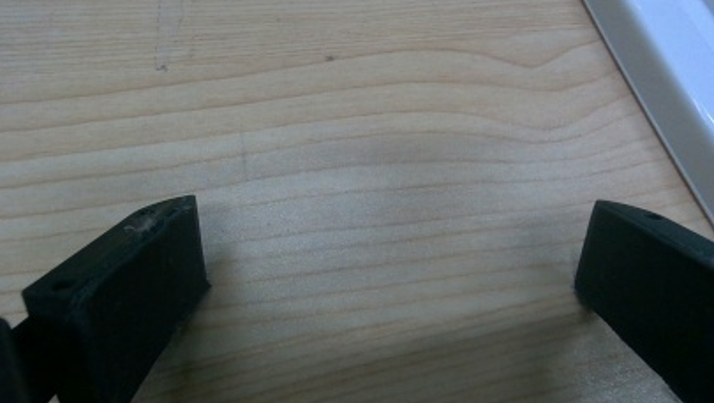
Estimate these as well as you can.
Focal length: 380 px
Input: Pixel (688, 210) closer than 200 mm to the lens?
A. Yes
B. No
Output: A
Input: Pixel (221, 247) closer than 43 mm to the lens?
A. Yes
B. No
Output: B
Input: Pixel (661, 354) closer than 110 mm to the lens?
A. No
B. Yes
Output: B
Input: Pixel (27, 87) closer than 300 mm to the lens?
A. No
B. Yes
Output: B
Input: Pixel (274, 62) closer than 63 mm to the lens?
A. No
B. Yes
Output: A
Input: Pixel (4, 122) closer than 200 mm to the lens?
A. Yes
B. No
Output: A
